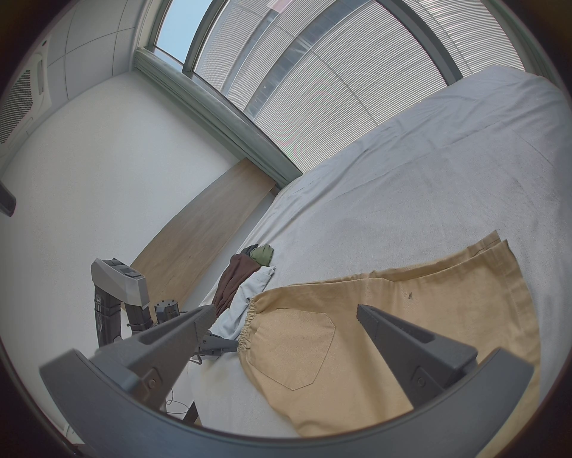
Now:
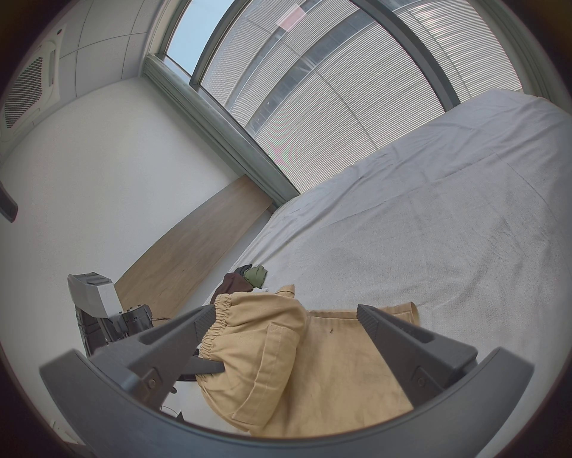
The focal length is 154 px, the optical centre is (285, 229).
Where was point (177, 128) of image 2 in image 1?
[173, 117]
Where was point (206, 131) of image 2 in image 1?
[203, 117]
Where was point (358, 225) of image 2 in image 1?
[366, 194]
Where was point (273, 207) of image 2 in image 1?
[277, 188]
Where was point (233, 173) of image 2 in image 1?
[233, 157]
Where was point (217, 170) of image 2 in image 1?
[217, 155]
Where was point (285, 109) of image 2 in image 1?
[283, 88]
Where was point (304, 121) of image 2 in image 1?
[303, 99]
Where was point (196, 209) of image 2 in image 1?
[198, 195]
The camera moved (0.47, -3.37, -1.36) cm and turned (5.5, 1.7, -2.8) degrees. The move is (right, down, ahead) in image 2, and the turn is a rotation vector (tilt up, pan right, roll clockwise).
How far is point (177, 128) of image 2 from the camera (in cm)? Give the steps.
Same point in image 1: (173, 117)
Lens distortion: too large to triangulate
Estimated depth ≈ 114.8 cm
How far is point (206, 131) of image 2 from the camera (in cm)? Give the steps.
Same point in image 1: (203, 117)
Lens distortion: too large to triangulate
Estimated depth ≈ 121.7 cm
